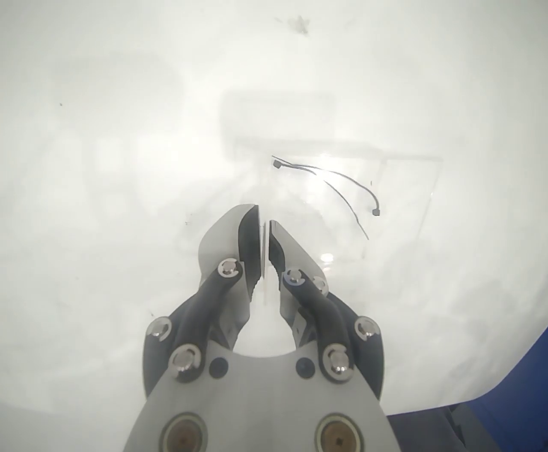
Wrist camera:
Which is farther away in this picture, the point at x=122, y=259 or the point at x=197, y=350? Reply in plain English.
Farther: the point at x=122, y=259
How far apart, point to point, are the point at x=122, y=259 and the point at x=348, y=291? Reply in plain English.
It's about 19.3 centimeters.
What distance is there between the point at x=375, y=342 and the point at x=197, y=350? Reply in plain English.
Around 6.0 centimeters, point to point.
